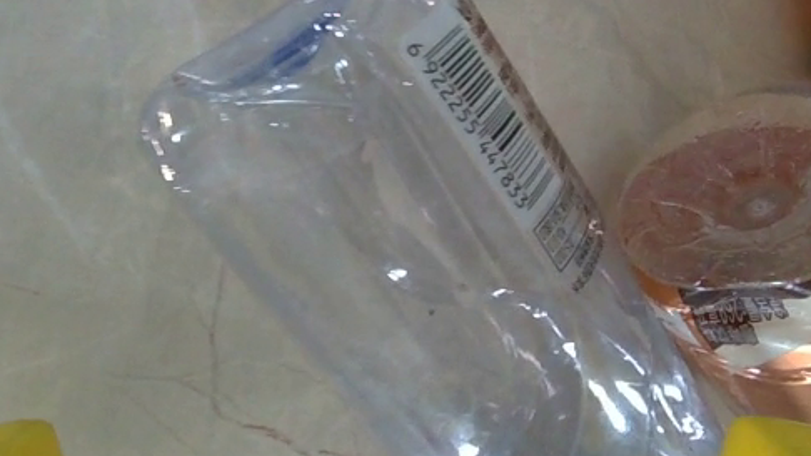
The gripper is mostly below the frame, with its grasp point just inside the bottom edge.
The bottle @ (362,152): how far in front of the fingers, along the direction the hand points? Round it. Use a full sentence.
The along-axis distance from the fingertips to the bottle @ (362,152) works out to 1 cm.

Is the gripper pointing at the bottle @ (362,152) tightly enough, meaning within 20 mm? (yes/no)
no

